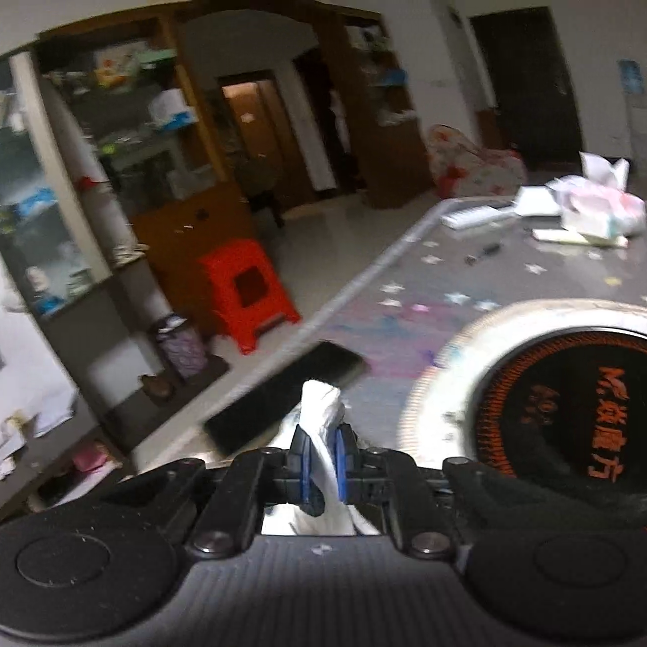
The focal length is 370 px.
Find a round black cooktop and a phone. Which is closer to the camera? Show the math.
Round black cooktop: at (607, 418), depth ≈ 20.3 cm
Phone: at (259, 409), depth ≈ 33.0 cm
Compare the depths: 20.3 < 33.0
Closer to the camera: round black cooktop
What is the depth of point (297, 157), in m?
4.49
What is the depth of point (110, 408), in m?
1.65
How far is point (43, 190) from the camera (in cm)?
107.0
